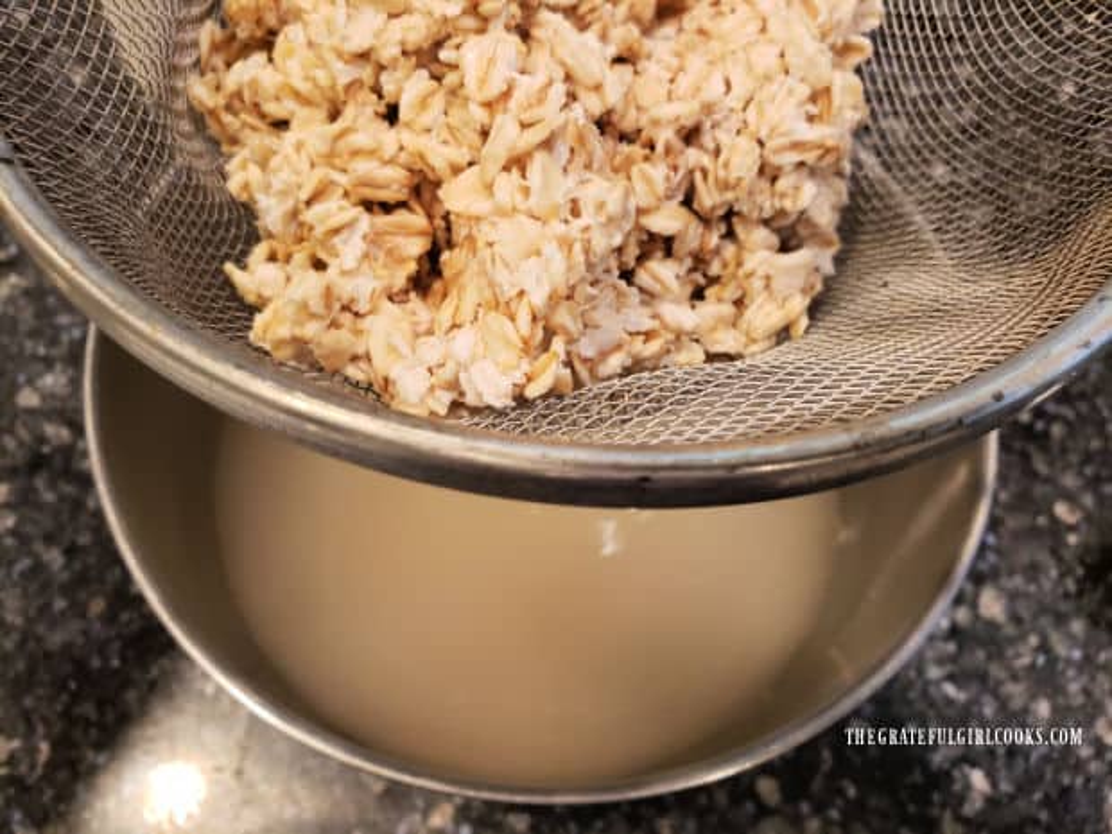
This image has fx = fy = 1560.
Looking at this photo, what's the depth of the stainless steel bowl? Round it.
About 0.34 m.
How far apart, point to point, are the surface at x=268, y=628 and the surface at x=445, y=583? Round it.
About 0.04 m.
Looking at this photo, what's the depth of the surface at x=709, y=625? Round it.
About 0.36 m.
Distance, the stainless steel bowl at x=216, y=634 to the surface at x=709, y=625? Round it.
About 0.11 m.
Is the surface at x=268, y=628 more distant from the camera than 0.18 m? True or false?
True.
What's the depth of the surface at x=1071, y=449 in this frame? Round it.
About 0.39 m.
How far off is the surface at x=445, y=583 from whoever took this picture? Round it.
About 0.36 m.
